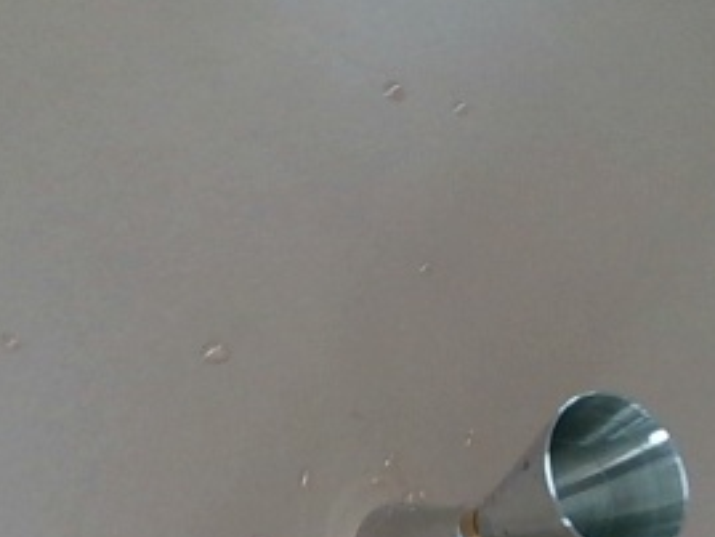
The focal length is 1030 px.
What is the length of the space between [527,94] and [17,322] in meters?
0.27

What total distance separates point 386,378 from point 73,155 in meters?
0.14

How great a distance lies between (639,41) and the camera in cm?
55.9

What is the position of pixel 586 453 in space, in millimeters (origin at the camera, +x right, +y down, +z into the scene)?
(65, 53, 293)

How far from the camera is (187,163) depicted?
393mm

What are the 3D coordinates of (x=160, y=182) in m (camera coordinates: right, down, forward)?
(-0.073, -0.031, 0.384)

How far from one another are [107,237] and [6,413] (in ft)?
0.25

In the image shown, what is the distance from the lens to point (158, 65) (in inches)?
15.99

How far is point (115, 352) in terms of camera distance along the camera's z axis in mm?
345

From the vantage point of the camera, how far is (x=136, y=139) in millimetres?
387

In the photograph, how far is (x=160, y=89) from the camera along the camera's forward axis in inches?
15.82

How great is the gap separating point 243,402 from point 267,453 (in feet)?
0.07

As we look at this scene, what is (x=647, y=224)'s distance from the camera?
0.50m

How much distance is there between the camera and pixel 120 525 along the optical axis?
1.050 ft

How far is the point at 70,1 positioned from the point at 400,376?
18.9 centimetres

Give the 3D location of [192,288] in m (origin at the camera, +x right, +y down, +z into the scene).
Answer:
(-0.060, 0.008, 0.371)

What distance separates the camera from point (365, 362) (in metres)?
0.39

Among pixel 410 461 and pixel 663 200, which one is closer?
pixel 410 461

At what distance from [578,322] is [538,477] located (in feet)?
0.61

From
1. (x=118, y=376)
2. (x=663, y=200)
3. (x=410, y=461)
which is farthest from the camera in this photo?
(x=663, y=200)

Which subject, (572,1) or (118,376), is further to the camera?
(572,1)

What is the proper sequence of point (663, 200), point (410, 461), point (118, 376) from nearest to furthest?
point (118, 376) < point (410, 461) < point (663, 200)
